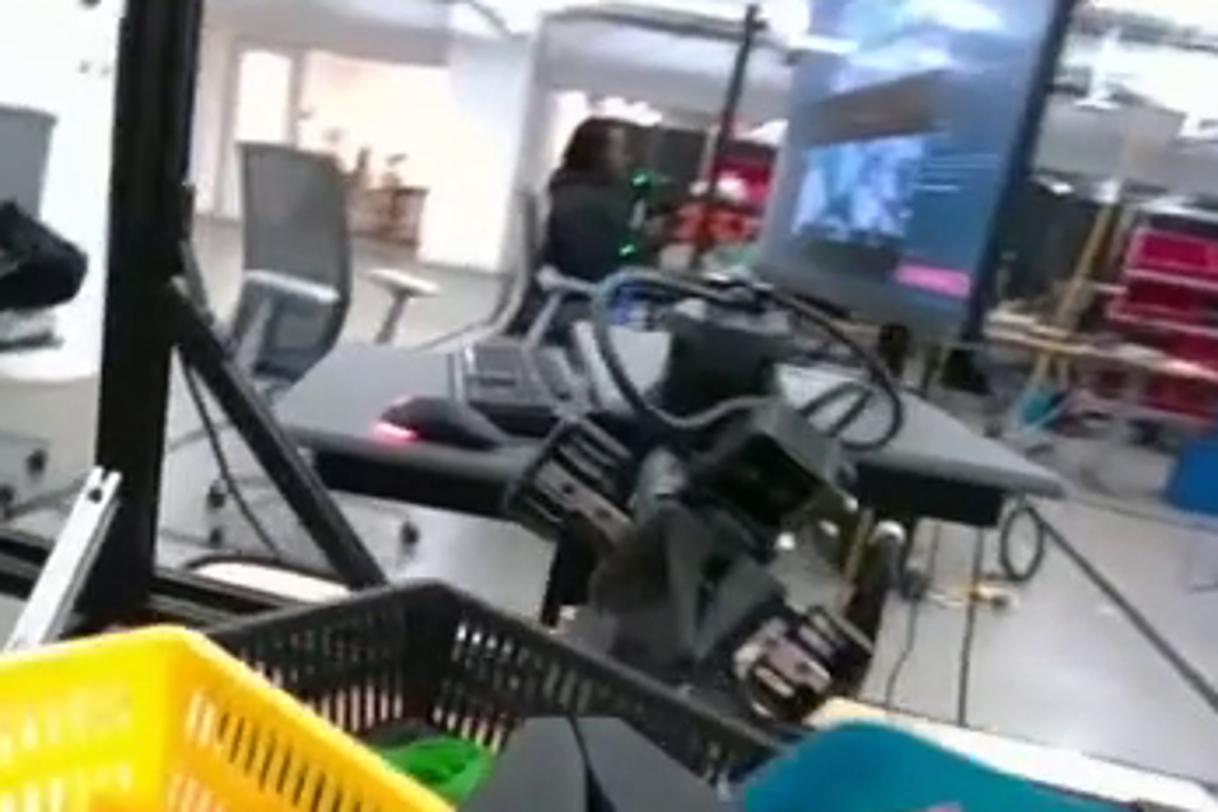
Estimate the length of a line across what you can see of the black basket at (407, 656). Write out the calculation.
Actual size ≈ 14.6 cm
Edge pixels: (214, 639), (673, 692)
Apparent size = √((673 - 214)² + (692 - 639)²) = 462 px
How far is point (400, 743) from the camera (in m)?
0.403
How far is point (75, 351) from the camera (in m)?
4.197
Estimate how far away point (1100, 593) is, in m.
4.436
